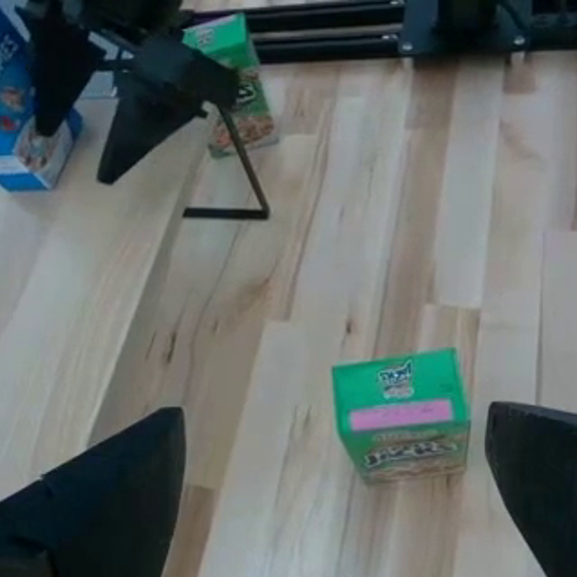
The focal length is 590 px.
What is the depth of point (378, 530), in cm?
41.0
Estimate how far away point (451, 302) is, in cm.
47.9
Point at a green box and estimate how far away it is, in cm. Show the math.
Pixel: (400, 415)
Opposite edges: (336, 425), (469, 408)
Size in pixels = √((469 - 336)² + (425 - 408)²) = 134 px
True size ≈ 7.2 cm
Depth = focal length × true size / size in pixels = 590 × 7.2 / 134 = 31.7 cm
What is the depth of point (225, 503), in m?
0.446
